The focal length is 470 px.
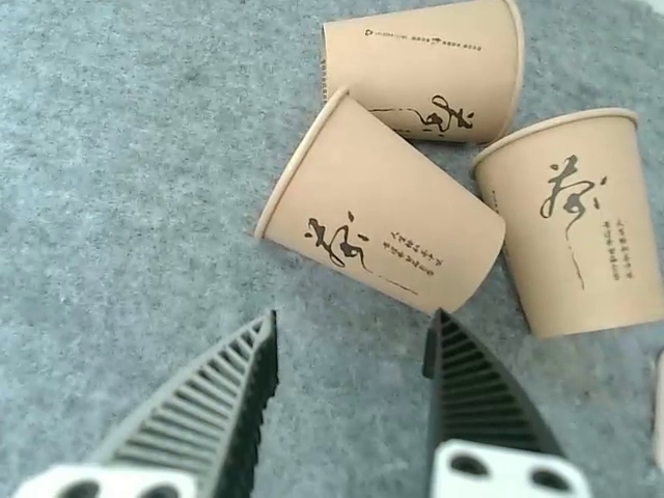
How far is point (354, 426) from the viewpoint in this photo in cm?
18.8

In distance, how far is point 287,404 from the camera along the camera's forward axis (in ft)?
0.617

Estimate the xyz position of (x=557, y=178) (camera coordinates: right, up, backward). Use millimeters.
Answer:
(86, 27, -178)

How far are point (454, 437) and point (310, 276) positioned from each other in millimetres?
130

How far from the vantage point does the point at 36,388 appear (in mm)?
178

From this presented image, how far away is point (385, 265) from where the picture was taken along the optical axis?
0.171 m

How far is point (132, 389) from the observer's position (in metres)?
0.182

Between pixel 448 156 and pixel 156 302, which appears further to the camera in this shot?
pixel 448 156

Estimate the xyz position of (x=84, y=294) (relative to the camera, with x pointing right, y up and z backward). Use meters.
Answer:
(-0.101, -0.018, -0.193)

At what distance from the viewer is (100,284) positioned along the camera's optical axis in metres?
0.195

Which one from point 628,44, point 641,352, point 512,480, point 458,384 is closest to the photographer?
point 512,480

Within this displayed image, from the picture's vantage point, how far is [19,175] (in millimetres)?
208

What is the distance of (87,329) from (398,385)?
0.422 feet

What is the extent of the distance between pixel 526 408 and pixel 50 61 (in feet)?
0.843

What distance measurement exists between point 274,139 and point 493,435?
0.594ft

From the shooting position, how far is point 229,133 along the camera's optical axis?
230 mm

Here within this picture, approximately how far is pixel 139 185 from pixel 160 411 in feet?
0.490

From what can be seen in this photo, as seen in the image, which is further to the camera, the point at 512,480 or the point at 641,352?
the point at 641,352

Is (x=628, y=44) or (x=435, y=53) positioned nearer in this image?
(x=435, y=53)

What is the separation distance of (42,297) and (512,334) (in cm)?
20.1

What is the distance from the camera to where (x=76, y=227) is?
20.3cm

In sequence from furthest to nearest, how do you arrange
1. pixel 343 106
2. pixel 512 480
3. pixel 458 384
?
pixel 343 106, pixel 458 384, pixel 512 480

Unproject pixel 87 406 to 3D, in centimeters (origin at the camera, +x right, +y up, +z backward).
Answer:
(-9.2, -5.9, -17.8)
